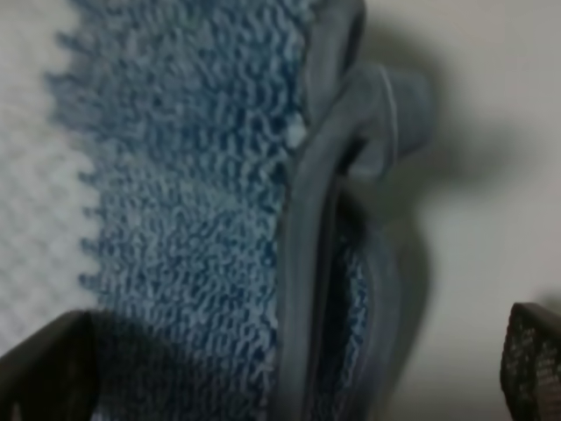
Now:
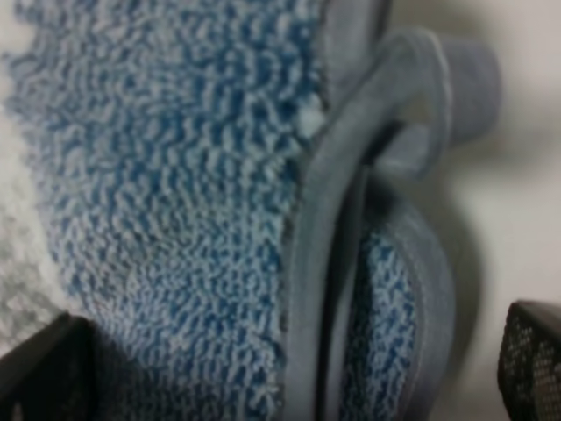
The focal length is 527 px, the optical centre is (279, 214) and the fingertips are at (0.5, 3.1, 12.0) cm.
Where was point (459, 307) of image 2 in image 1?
[403, 313]
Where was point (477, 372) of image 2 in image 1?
[414, 378]
